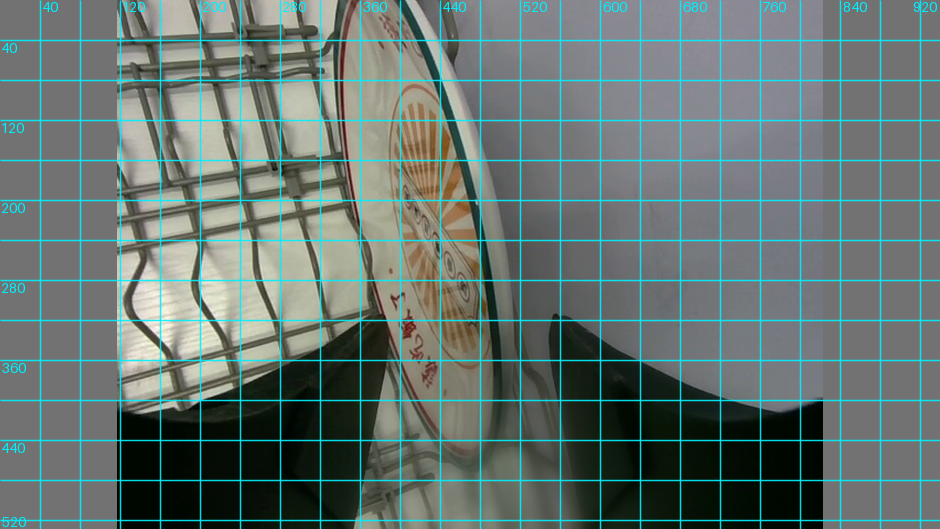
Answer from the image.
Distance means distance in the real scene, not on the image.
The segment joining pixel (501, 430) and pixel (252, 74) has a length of 0.257 m.
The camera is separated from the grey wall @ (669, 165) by 0.163 m.
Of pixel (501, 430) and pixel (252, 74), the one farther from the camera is pixel (252, 74).
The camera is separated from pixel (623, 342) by 0.205 m.
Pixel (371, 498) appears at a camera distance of 0.268 m.
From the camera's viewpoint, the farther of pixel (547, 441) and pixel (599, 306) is pixel (547, 441).
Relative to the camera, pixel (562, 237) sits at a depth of 0.231 m.
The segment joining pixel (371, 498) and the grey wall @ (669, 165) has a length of 0.251 m.
